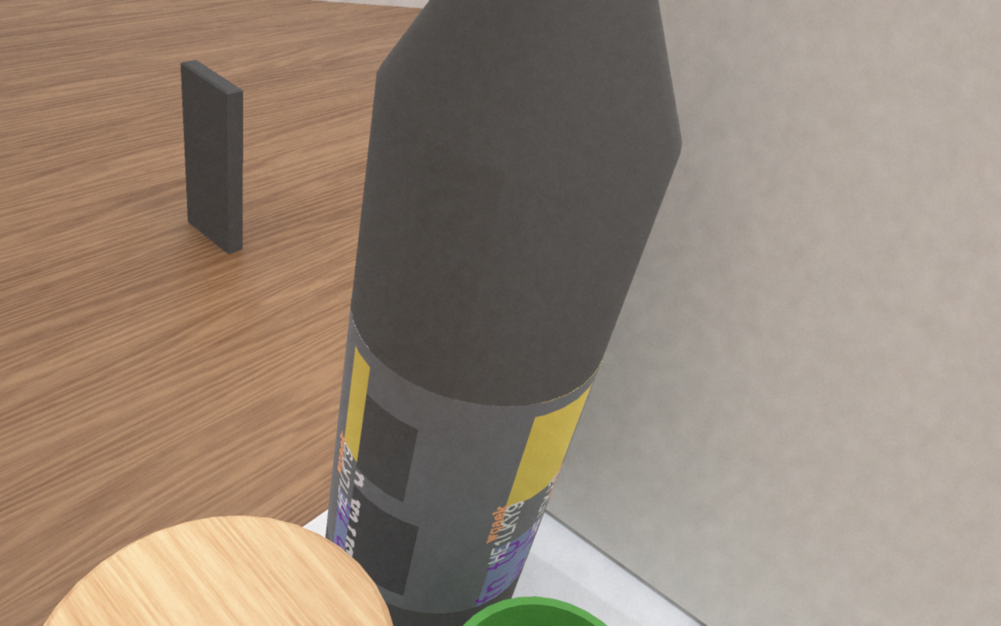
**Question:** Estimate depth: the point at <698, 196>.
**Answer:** Looks like 11.1 inches.

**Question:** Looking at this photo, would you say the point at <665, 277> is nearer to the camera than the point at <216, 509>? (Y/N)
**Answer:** Y.

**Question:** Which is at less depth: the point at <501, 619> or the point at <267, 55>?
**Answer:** The nearer one is the point at <501, 619>.

